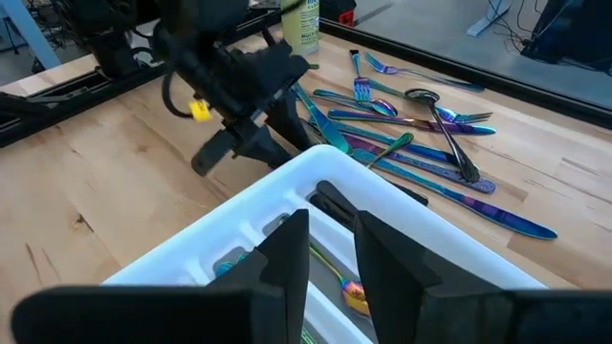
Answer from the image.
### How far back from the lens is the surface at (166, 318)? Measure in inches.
1.3 inches.

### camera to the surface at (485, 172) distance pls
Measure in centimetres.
37.3 centimetres.

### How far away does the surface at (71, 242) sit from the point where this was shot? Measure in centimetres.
31.8 centimetres.

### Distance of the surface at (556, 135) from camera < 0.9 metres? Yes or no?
Yes.

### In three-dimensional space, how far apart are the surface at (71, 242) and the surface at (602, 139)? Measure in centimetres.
65.1 centimetres.

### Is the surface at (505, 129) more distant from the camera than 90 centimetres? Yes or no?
No.

